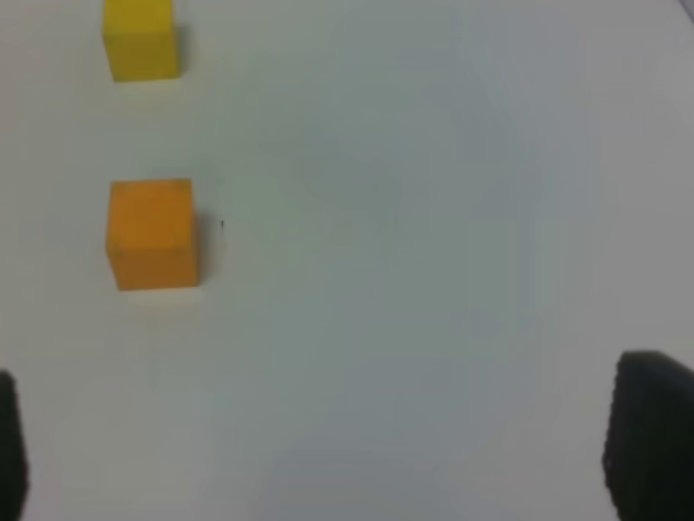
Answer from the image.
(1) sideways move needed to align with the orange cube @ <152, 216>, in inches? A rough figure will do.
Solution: Just about 2 inches left.
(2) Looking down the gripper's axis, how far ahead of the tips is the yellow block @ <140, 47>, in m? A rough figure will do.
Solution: It's 0.38 metres.
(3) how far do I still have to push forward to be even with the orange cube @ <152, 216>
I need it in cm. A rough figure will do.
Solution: It's 26 centimetres.
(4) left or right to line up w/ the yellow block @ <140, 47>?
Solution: I'm going with left.
